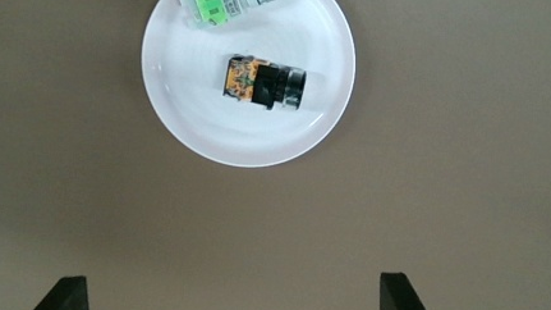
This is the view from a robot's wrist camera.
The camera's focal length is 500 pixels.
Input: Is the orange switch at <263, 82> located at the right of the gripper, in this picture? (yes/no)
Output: Yes.
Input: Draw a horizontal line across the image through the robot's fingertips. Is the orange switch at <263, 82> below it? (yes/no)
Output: No.
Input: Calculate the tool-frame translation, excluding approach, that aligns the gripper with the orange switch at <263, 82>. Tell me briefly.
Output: You'd move 0.4 inches right and 1.9 inches up.
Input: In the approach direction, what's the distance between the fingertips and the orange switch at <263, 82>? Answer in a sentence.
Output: The approach-axis offset between the TCP and the orange switch at <263, 82> is 10.2 inches.
